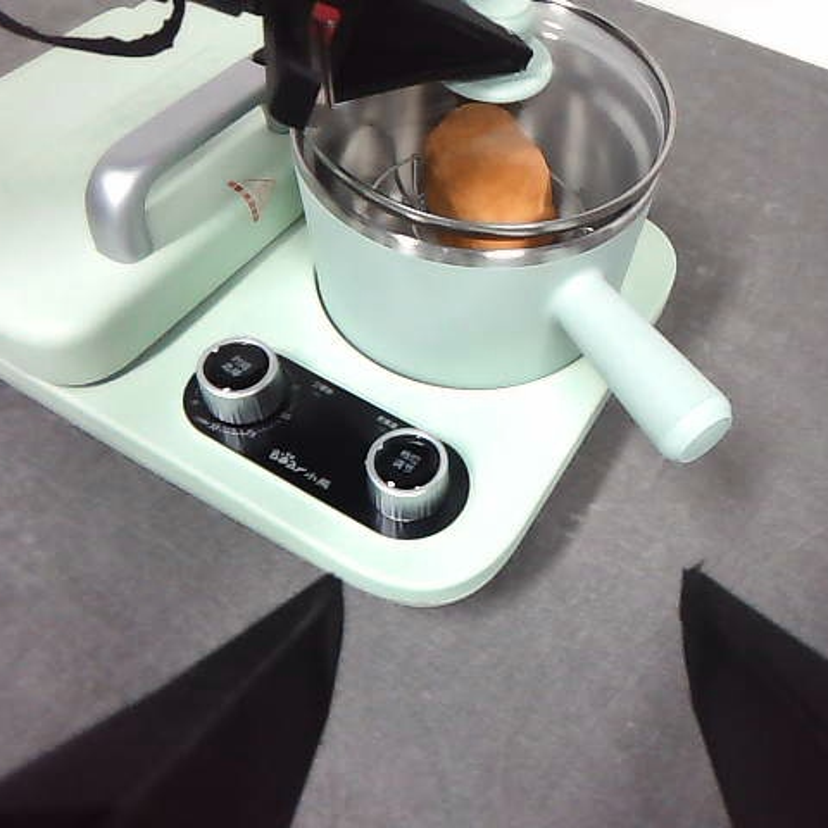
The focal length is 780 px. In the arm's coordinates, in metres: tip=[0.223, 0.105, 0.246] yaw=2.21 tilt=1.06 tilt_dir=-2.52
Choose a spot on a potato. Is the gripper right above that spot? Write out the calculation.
Potato: at (485, 166)
Where the gripper would land: below the image
Gap right in the image ≈ -0.011 m
Gap up in the image ≈ 0.229 m
Image right, in the arm's axes = (cos(yaw), sin(yaw)) = (cos(2.21), sin(2.21)) = (-0.597, 0.803)
Image up, in the arm's axes = (-sin(yaw), cos(yaw)) = (-0.803, -0.597)
Move = gap right · image right + gap up · image up = -0.011 · (-0.597, 0.803) + 0.229 · (-0.803, -0.597) = (-0.177, -0.146) m
New position = tip + move = (0.223, 0.105) + (-0.177, -0.146) = (0.046, -0.041) m
Distance to move = √((-0.177)² + (-0.146)²) = 0.229 m
Lined up (within 0.02 m)? 0.229 ≥ 0.02, so no
